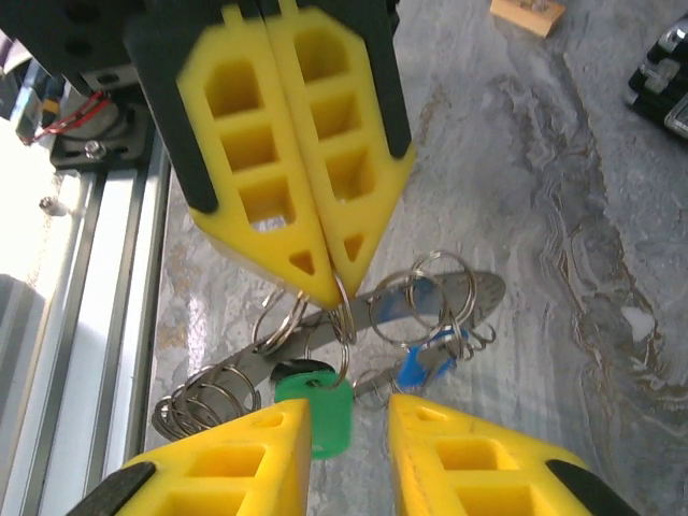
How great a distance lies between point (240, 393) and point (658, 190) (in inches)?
12.70

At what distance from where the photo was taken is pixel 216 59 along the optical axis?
0.081 m

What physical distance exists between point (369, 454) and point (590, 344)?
144 mm

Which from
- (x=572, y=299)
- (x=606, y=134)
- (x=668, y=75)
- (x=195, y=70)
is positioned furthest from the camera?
(x=606, y=134)

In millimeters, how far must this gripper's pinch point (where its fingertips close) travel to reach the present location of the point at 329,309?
25

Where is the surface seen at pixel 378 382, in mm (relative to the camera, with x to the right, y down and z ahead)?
(19, 70, 236)

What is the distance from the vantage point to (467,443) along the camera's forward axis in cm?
7.1

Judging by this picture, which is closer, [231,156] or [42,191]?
[231,156]

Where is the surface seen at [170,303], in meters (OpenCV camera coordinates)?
(-0.108, 0.028, 0.259)

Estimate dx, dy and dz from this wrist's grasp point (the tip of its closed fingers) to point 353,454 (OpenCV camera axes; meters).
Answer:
(0.003, 0.067, 0.125)

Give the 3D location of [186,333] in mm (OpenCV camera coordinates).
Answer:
(-95, 45, 250)

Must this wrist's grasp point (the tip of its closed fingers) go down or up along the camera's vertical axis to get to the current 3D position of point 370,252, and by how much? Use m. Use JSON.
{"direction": "up", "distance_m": 0.037}

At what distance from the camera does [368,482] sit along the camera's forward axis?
8.36 inches

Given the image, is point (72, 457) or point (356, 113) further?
point (72, 457)

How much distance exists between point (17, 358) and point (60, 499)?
86mm

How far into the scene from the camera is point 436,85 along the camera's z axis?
13.76 inches

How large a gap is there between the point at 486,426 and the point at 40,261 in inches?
11.85

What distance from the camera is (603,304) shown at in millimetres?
257

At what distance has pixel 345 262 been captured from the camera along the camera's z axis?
0.095 meters

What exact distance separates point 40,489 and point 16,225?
0.174 meters

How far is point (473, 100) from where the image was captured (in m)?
0.341

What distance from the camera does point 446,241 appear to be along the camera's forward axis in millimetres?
279

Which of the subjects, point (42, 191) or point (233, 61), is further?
point (42, 191)

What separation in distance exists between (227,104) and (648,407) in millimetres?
263

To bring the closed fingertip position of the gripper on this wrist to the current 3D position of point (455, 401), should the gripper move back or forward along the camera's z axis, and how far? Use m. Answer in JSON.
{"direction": "forward", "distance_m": 0.137}

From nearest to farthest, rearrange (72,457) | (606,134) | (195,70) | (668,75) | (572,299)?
(195,70) → (72,457) → (572,299) → (668,75) → (606,134)

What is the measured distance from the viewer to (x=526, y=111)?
0.335 meters
